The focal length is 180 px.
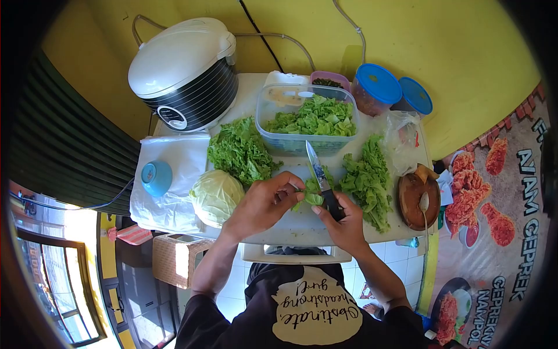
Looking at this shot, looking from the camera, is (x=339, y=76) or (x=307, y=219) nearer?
(x=307, y=219)

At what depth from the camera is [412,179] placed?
1.333 feet

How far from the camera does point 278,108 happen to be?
442mm

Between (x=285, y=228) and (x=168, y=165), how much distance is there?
0.350m

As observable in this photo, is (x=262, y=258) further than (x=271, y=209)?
Yes

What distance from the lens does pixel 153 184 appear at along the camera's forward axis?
0.382m

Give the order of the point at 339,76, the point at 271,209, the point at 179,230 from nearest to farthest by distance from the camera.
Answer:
1. the point at 271,209
2. the point at 179,230
3. the point at 339,76

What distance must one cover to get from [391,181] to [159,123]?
70.1 centimetres

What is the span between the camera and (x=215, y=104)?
15.12 inches

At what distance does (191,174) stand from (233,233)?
0.776ft

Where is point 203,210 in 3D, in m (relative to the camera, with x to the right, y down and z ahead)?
(-0.155, 0.076, 0.322)

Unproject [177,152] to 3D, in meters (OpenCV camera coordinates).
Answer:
(-0.284, -0.051, 0.420)

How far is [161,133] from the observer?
45.3 centimetres

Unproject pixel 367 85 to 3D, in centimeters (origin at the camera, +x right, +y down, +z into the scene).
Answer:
(23.1, -23.5, 40.7)

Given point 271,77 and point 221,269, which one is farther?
point 271,77

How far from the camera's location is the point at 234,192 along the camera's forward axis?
0.341 meters

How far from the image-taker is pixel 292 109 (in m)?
0.453

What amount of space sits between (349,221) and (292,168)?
190 millimetres

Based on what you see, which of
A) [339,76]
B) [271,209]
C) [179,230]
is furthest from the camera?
[339,76]

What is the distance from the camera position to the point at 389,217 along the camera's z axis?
1.327 ft

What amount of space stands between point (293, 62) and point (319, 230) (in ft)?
1.812

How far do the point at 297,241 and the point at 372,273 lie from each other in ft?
0.616

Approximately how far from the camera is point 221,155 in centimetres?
36.1
